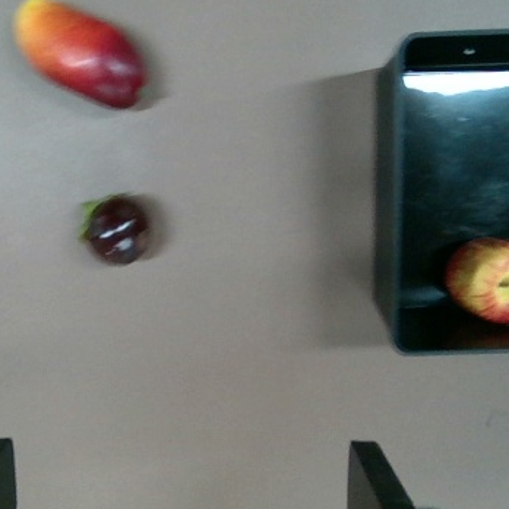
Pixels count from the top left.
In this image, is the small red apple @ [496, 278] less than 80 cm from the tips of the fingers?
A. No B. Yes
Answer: B.
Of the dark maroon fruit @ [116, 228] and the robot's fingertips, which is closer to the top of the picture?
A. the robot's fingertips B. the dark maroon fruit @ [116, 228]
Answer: B.
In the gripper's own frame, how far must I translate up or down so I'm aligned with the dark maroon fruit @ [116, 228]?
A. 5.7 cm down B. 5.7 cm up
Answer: B.
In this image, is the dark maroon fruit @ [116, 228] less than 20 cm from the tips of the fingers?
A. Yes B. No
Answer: B.
